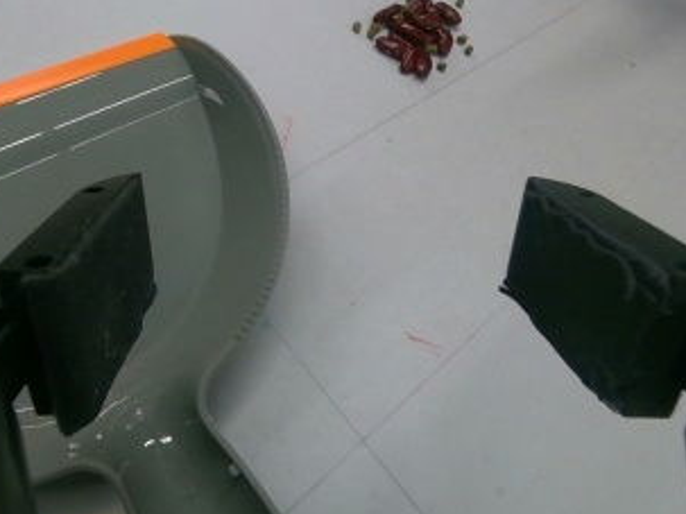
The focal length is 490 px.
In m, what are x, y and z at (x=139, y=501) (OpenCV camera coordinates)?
(-0.057, 0.068, 0.133)

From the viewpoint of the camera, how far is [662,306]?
0.244 ft

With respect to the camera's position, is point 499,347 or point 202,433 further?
point 499,347

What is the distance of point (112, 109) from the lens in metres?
0.183

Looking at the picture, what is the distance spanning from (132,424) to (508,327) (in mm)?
137

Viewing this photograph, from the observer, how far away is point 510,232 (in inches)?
8.35

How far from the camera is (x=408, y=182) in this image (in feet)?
0.692

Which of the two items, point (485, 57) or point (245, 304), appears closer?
point (245, 304)

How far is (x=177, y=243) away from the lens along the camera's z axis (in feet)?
0.570

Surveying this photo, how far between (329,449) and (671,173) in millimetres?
215

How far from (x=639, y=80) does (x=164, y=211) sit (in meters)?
0.261

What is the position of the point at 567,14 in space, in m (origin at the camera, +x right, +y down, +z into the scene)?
(0.128, -0.139, 0.291)

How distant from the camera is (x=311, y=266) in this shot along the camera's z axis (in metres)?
0.183

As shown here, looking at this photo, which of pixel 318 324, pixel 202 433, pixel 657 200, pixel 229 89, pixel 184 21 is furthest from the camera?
pixel 657 200

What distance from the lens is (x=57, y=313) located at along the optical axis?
0.220ft

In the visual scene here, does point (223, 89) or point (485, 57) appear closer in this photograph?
point (223, 89)

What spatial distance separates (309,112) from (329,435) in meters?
0.134

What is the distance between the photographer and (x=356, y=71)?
0.231 meters

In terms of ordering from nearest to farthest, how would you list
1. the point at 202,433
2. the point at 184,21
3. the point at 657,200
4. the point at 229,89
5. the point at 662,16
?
the point at 202,433
the point at 229,89
the point at 184,21
the point at 657,200
the point at 662,16

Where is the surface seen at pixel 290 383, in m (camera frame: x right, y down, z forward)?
(-0.018, 0.042, 0.163)

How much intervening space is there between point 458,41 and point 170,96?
151 millimetres

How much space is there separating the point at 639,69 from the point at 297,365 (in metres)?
0.257

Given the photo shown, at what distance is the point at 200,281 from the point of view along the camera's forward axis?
170mm
